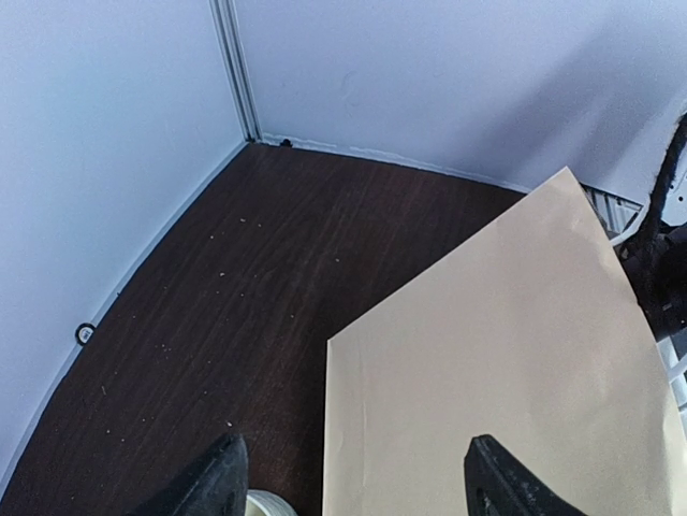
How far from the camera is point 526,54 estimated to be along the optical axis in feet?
1.502

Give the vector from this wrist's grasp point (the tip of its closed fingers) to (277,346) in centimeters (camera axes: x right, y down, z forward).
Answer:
(-9.5, 4.4, 34.2)

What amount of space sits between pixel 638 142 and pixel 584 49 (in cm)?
19.6

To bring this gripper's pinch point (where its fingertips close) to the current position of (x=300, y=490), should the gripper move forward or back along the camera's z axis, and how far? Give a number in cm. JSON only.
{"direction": "forward", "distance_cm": 23.4}

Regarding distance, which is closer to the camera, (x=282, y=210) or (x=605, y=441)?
(x=605, y=441)

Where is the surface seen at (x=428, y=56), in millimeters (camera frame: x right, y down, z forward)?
(127, -355, 526)

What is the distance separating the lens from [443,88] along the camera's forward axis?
1.844 feet

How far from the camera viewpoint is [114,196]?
48.7 centimetres

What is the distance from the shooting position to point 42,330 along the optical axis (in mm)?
396

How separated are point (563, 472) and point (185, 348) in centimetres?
44.2

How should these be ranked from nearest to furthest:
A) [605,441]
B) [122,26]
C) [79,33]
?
[605,441] → [79,33] → [122,26]

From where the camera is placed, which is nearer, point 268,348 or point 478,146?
point 268,348

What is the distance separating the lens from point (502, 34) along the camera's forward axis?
45.0cm

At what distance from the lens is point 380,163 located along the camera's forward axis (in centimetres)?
65.2

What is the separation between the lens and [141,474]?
332mm

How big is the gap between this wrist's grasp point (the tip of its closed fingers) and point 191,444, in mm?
359

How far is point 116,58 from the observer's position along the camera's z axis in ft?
1.327

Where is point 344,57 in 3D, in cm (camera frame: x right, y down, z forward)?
(-1.6, -38.2, 58.0)

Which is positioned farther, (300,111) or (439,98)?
(300,111)

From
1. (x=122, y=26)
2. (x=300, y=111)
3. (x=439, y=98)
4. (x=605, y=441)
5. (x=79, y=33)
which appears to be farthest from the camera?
(x=300, y=111)

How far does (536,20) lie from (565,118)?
0.177 metres

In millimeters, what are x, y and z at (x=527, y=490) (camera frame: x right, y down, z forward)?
(37, 47, 60)

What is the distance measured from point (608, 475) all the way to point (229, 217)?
23.70 inches

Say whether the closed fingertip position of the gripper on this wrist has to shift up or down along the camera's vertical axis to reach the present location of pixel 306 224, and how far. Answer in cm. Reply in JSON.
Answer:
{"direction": "up", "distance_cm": 12.3}

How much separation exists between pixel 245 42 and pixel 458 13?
1.366ft

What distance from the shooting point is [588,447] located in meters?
0.146

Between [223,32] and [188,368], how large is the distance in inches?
24.32
